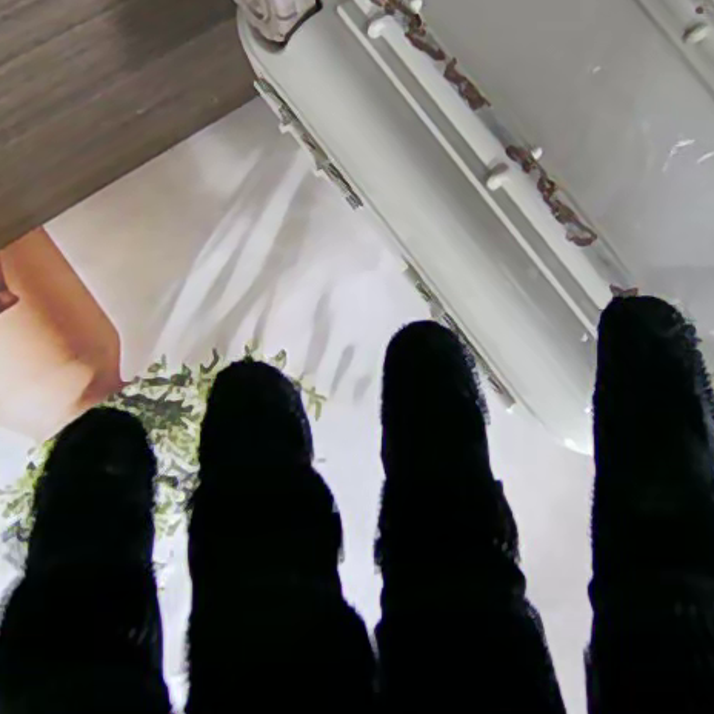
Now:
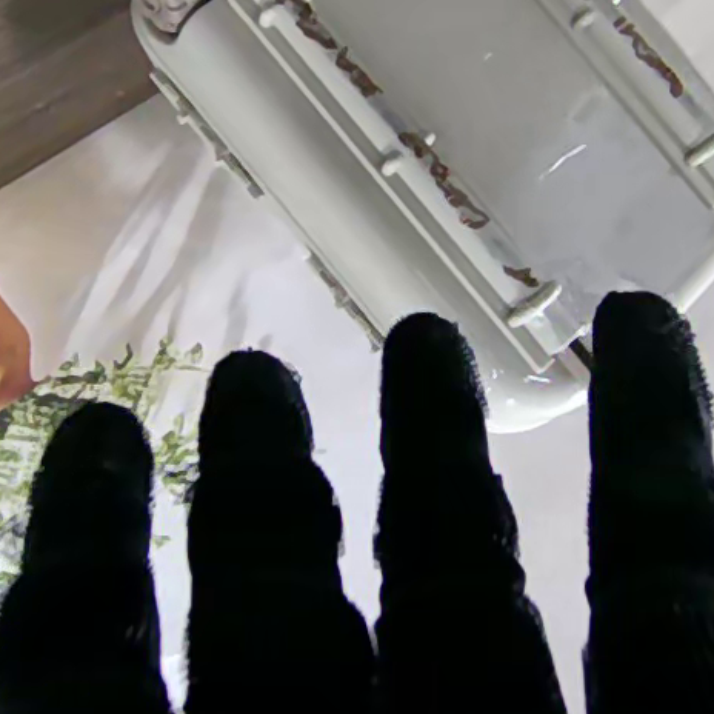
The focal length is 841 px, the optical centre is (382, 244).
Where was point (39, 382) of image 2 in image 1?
[128, 383]
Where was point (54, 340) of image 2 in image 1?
[144, 342]
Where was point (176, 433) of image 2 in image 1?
hidden
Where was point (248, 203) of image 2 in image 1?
[341, 213]
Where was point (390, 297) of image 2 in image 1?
[486, 312]
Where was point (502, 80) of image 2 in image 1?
[612, 95]
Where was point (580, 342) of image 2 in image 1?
hidden
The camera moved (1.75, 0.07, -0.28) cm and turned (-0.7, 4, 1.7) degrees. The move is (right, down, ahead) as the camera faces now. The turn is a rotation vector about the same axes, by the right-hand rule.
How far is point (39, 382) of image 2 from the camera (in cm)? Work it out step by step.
In image 1: (128, 383)
Lens distortion: small
With the camera's turn undone = (128, 383) rotated by (0.7, -4, -1.7) degrees = (67, 384)
Shift in x = 67 - 39 = 28 px
Pixels from centre = 67 - 382 = -315 px
Depth = (focal length × move right - pixels from centre × move ahead) / shift = (841 × 1.75 - (-315) × (-0.28)) / 28 = (1471.75 - 88.2) / 28 = 1383.55 / 28 = 49.4 cm
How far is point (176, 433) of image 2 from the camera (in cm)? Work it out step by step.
In image 1: hidden, so can't triangulate
Depth ≈ 50.2 cm
